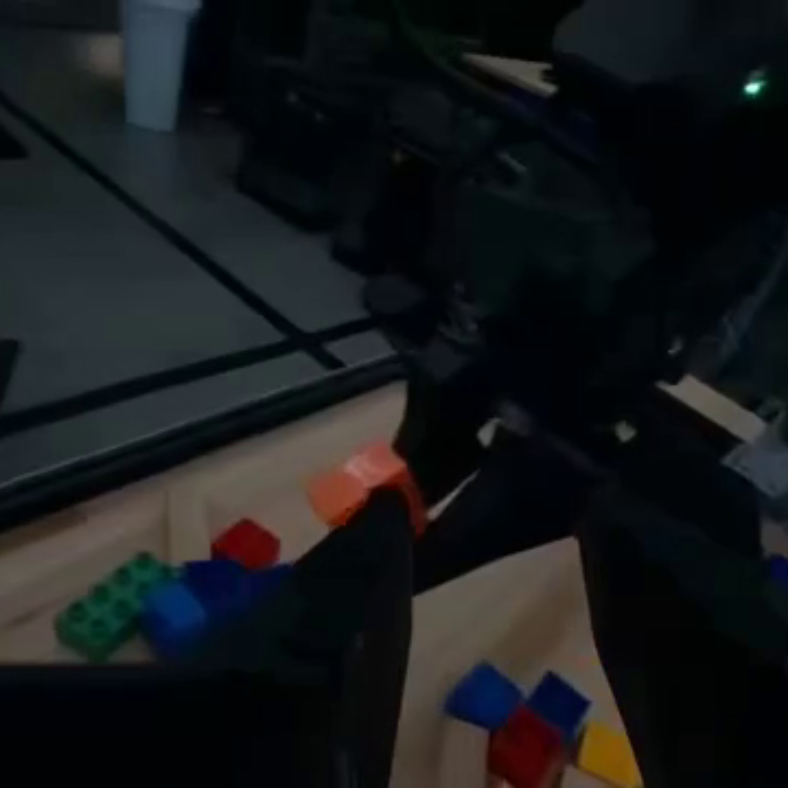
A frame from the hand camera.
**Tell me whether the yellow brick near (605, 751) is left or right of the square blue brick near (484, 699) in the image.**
Right

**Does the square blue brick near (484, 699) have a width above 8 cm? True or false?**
False

